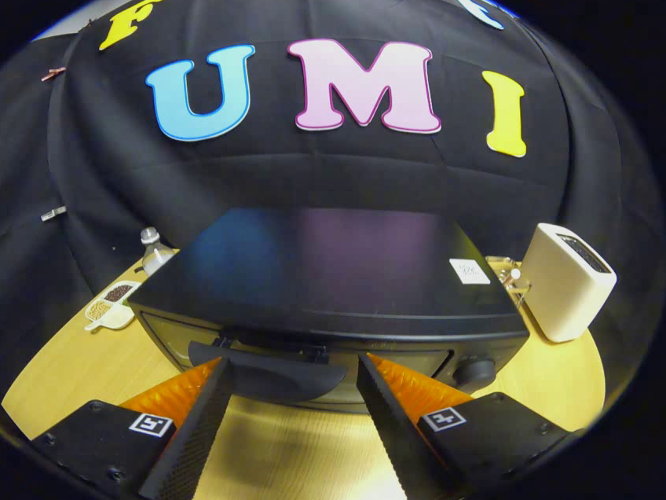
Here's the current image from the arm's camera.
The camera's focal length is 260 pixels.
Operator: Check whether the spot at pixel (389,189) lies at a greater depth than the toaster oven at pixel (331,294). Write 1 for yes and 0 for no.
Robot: 1
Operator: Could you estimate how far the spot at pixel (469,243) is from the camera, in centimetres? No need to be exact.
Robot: around 25 cm
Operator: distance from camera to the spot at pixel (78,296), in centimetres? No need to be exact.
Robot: around 61 cm
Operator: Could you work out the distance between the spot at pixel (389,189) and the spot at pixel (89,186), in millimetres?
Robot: around 947 mm
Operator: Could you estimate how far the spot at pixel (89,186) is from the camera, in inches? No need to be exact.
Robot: around 21 in
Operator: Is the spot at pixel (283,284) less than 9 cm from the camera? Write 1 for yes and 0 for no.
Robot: 0
